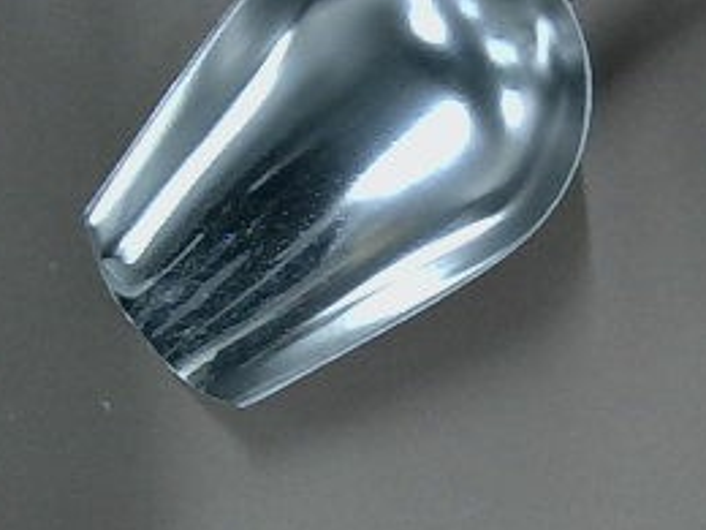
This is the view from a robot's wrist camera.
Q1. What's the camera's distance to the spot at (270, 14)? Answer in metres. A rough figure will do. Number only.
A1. 0.33

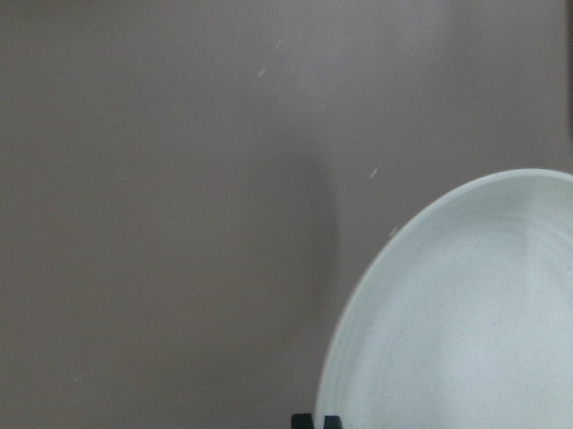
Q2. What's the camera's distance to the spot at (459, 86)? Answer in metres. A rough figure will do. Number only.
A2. 0.37

